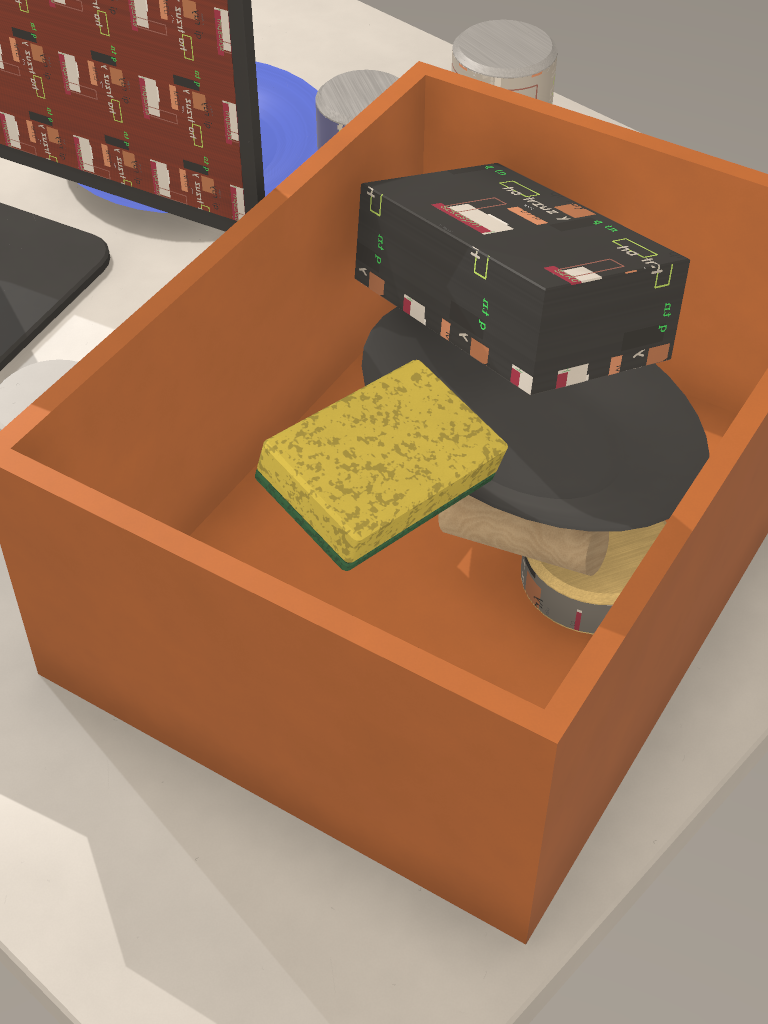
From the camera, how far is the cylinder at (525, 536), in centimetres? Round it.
~79cm

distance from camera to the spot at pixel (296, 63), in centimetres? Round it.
~122cm

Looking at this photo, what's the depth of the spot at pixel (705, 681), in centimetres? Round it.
~80cm

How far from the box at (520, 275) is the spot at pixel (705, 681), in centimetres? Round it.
~24cm

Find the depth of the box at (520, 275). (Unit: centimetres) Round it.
~75cm

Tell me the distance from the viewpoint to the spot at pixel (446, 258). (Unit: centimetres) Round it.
~80cm

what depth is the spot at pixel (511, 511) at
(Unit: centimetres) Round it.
~75cm

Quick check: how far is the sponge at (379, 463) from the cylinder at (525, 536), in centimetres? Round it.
~11cm

